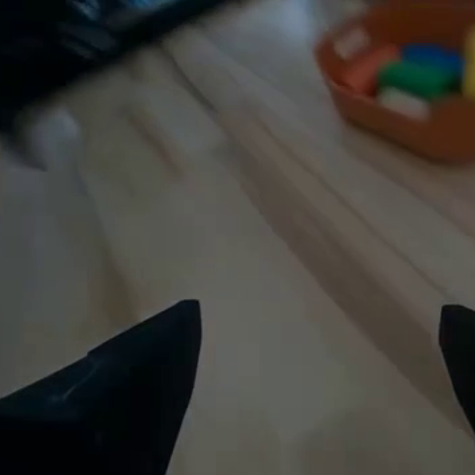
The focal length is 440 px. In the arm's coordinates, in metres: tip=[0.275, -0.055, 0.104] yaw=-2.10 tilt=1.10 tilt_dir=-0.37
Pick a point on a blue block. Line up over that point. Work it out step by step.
Blue block: pixel (428, 54)
Spot straight below the gripper: (387, 454)
Offset right in the image ≈ 0.076 m
Offset up in the image ≈ 0.275 m
Image right, in the arm's axes = (cos(yaw), sin(yaw)) = (cos(-2.10), sin(-2.10)) = (-0.505, -0.863)
Image up, in the arm's axes = (-sin(yaw), cos(yaw)) = (0.863, -0.505)
Move = offset right × image right + offset up × image up = 0.076 × (-0.505, -0.863) + 0.275 × (0.863, -0.505) = (0.199, -0.204) m
Target = tip + move = (0.275, -0.055) + (0.199, -0.204) = (0.474, -0.259) m
Distance to move = √(0.199² + (-0.204)²) = 0.285 m
Already lined up (within 0.02 m)? 0.285 ≥ 0.02, so no
